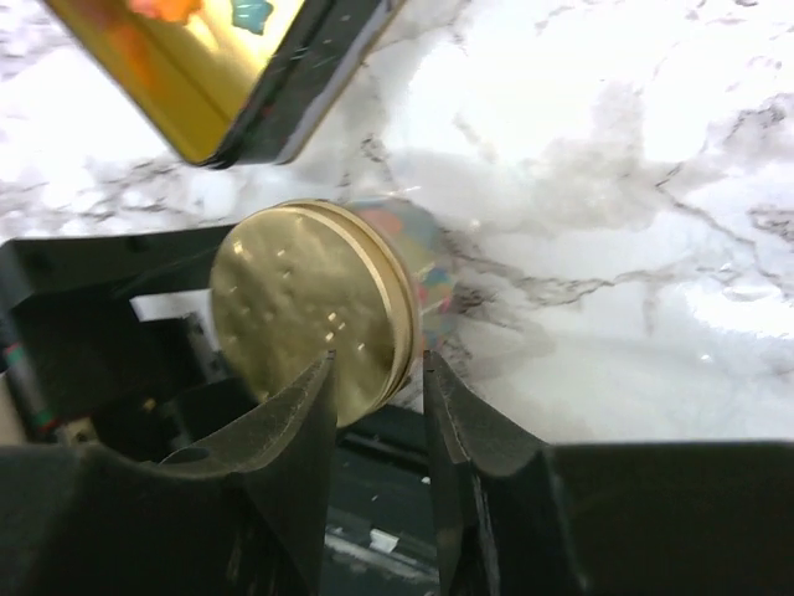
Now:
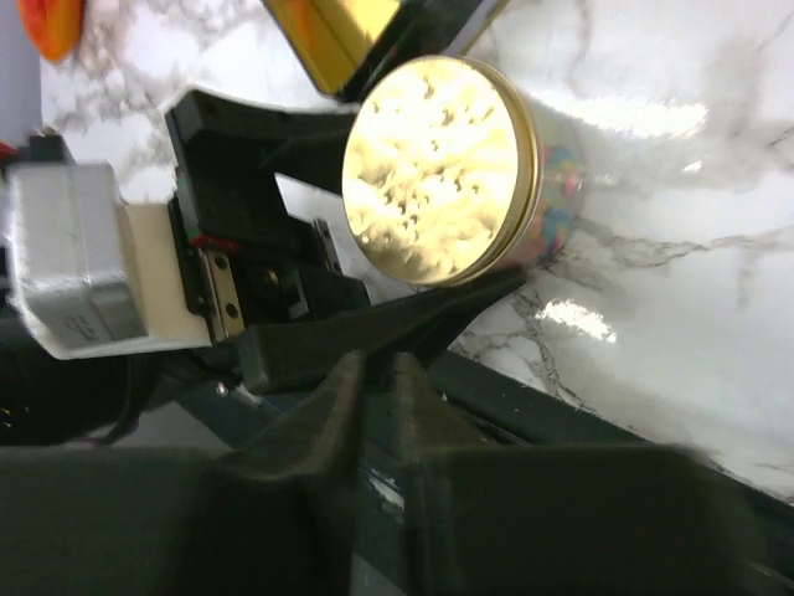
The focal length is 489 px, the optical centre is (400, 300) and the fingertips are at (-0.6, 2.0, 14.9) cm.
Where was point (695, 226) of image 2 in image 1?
[599, 264]
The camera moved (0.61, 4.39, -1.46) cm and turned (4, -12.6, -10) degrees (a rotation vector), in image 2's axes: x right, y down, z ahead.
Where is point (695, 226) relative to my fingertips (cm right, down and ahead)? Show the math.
Match in image 1: (599, 264)
Lens distortion: small
Corrected for the turn = (599, 264) rotated by (-4, 12.6, 10) degrees = (739, 346)
Parallax in y = 346 − 226 = 120 px
Pixels from centre = 346 − 300 = 46 px
Depth = (focal length × move down − pixels from centre × move ahead) / parallax = (489 × 4.39 − 46 × (-1.46)) / 120 = (2146.71 − (-67.16)) / 120 = 2213.87 / 120 = 18.4 cm
Right of the camera = (x − centre x) × depth / focal length = (695 − 400) × 18.4 / 489 = 11.1 cm
Down from the camera = (y − centre y) × depth / focal length = (226 − 300) × 18.4 / 489 = -2.8 cm
From the fingertips = (right, down, depth) − fingertips = (11.1, -2.8, 18.4) − (-0.6, 2.0, 14.9) = (11.7, -4.8, 3.5) cm
Between the fingers? no
